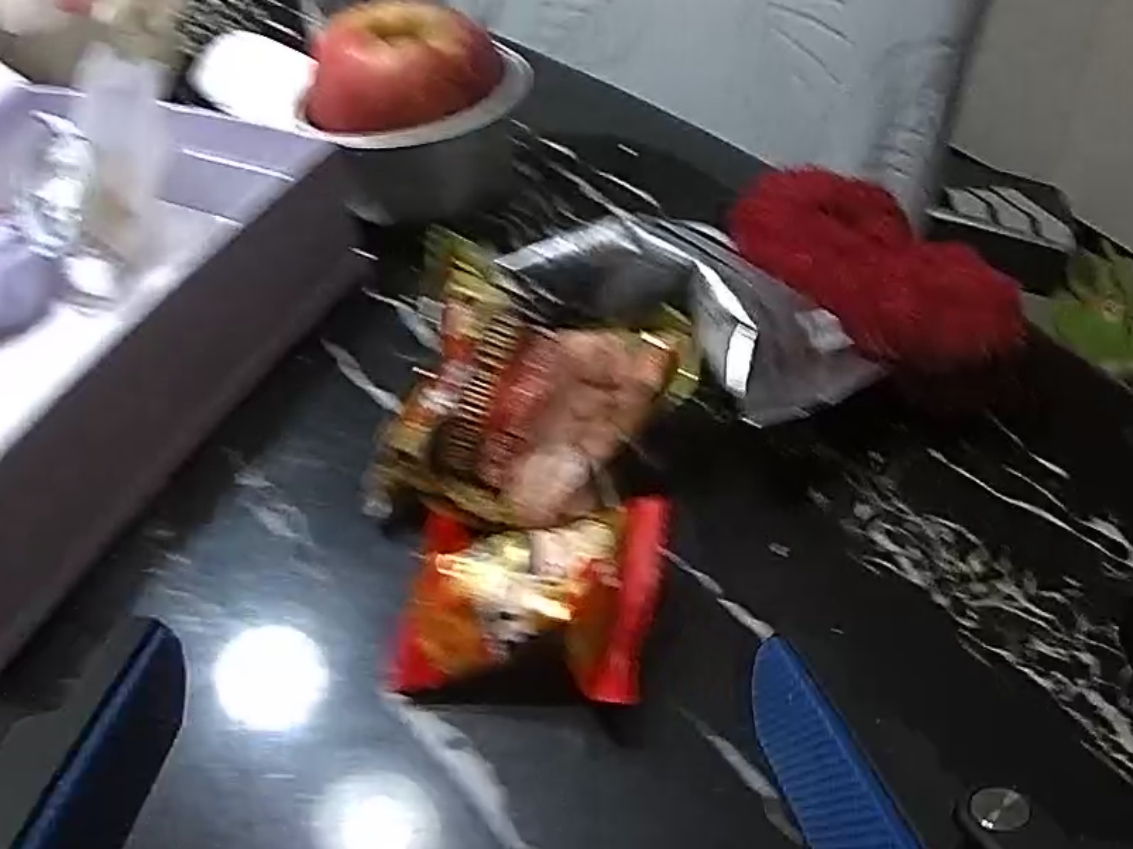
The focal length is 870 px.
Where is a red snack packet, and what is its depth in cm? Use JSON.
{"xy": [577, 584], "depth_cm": 20.1}
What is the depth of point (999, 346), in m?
0.23
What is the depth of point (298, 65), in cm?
42.9
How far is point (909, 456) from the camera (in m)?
0.25
